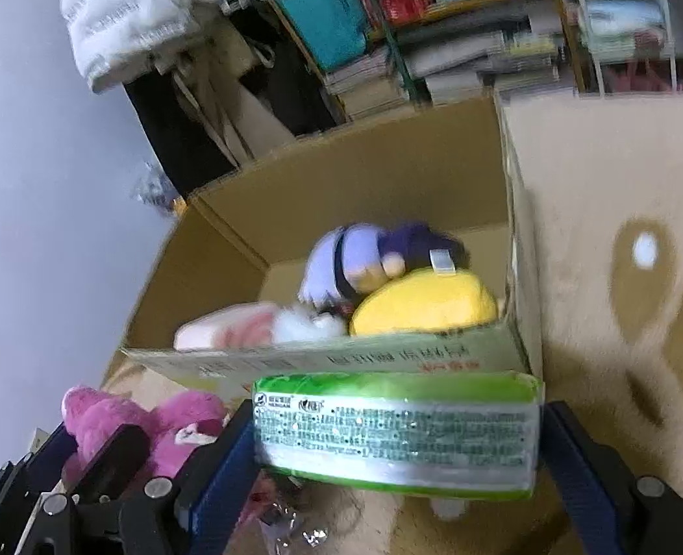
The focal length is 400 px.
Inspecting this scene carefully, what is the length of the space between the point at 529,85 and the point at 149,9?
958 millimetres

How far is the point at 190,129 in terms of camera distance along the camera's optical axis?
1.06 meters

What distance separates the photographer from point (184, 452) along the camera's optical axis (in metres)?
0.15

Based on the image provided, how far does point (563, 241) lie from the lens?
0.24 metres

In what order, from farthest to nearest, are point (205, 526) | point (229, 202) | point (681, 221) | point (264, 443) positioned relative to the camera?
point (229, 202)
point (681, 221)
point (264, 443)
point (205, 526)

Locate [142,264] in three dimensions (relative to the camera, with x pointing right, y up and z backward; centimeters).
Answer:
(-68.1, 5.1, -124.5)

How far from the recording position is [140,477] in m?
0.14

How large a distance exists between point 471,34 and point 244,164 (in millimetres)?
763

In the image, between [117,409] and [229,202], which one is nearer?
[117,409]

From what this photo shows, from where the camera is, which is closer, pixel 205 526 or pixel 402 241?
pixel 205 526

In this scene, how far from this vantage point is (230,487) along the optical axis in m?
0.09

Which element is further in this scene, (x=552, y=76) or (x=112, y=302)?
(x=112, y=302)

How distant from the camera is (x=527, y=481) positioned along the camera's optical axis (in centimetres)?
7.3

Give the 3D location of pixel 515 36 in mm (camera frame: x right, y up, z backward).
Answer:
(419, 636, -831)

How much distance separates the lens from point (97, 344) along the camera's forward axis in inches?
44.02

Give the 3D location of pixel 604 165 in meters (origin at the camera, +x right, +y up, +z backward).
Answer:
(0.207, 0.094, -0.264)

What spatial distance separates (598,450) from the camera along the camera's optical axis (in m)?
0.07

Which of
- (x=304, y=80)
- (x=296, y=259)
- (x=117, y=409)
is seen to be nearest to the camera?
(x=117, y=409)

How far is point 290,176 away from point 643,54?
2.598ft

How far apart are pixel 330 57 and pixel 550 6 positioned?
1.931ft

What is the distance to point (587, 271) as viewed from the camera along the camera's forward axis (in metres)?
0.22

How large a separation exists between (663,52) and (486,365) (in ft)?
2.79

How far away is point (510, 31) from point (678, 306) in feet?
3.17
